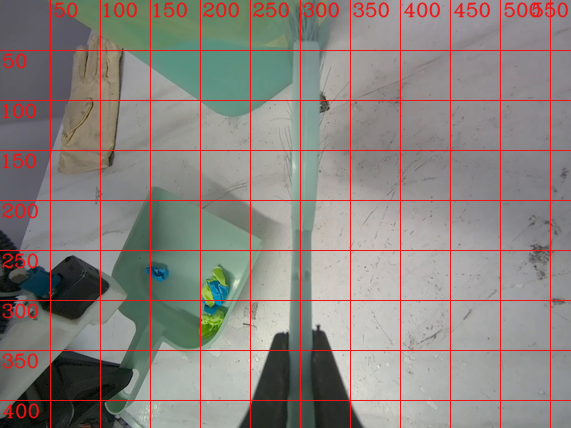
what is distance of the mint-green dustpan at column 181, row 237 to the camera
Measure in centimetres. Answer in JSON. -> {"value_cm": 29.4}
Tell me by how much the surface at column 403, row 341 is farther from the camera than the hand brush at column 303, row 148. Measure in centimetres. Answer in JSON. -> {"value_cm": 13.9}
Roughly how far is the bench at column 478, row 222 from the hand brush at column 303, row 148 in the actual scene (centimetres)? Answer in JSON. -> {"value_cm": 21.4}
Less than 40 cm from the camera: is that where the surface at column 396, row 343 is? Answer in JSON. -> {"value": true}
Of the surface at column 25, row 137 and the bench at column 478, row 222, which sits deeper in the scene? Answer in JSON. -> {"value": "surface at column 25, row 137"}
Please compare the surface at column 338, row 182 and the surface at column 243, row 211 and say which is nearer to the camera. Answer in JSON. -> {"value": "surface at column 338, row 182"}
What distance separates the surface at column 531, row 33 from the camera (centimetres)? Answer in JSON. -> {"value_cm": 21.1}
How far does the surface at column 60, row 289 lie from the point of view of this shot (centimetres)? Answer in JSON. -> {"value_cm": 18.1}
